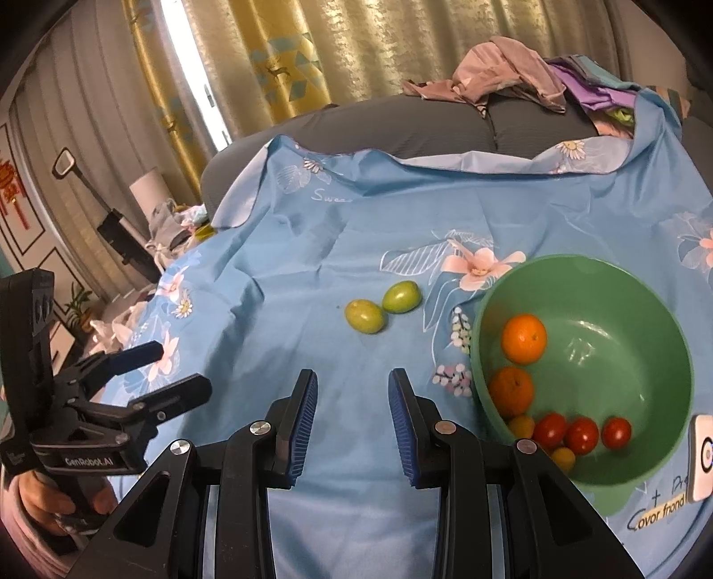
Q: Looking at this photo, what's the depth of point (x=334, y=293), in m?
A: Depth: 0.362m.
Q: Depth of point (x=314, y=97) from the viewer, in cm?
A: Approximately 80.5cm.
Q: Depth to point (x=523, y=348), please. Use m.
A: I'd estimate 0.204m.
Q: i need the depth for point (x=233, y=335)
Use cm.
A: It's roughly 33.0cm from the lens.
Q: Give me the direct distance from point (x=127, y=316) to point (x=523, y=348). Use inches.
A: My estimate is 38.4in.
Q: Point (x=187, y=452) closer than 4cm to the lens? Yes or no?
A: no
